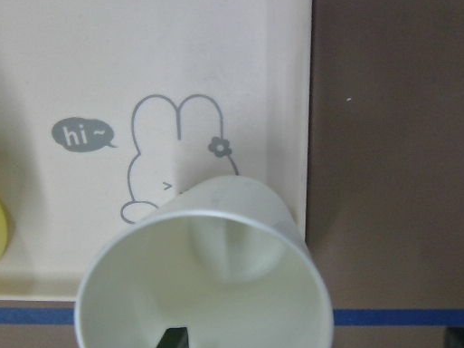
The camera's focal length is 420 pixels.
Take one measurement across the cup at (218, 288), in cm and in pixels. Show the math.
Actual size ≈ 7.2 cm
Endpoints: (79, 288), (326, 288)
Size in the image = 326 - 79 = 247 px
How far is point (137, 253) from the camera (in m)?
0.160
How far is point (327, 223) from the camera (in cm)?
20.8
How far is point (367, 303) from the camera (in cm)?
22.1
